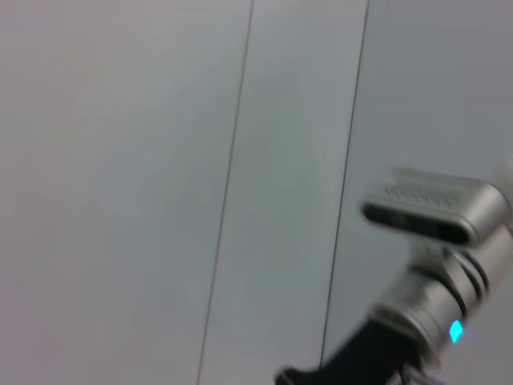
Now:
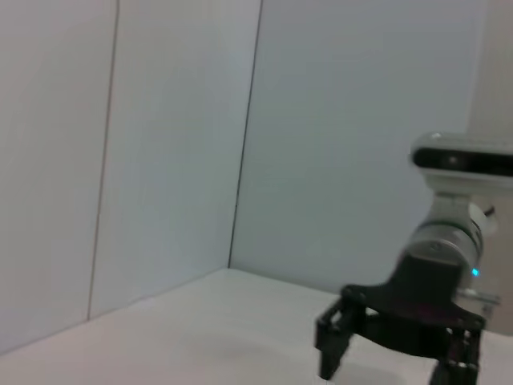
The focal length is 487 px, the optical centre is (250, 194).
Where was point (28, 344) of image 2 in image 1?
out of view
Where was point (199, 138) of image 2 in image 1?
[292, 253]
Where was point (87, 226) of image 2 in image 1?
[195, 335]
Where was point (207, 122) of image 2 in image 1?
[299, 239]
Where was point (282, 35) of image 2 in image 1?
[368, 160]
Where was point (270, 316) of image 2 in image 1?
out of view
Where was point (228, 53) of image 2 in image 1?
[318, 177]
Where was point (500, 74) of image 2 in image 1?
out of view
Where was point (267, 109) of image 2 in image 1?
[354, 225]
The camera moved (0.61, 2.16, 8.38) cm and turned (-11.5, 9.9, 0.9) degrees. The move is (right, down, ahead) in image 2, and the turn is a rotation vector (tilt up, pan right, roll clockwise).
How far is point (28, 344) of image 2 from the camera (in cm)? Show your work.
Same point in image 1: out of view, so can't triangulate
Depth by eye ≈ 54.3 cm
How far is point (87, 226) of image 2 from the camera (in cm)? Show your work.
Same point in image 1: (195, 335)
Lens distortion: small
Corrected for the turn = (195, 335) rotated by (11.5, -9.9, -0.9) degrees = (112, 238)
Disparity in x = 112 - 87 = 25 px
Pixels from centre = 112 - 250 = -138 px
Depth = (focal length · move right - pixels from centre · move ahead) / disparity = (487 · 0.61 - (-138) · 8.38) / 25 = (297.07 - (-1156.44)) / 25 = 1453.51 / 25 = 58.1 cm
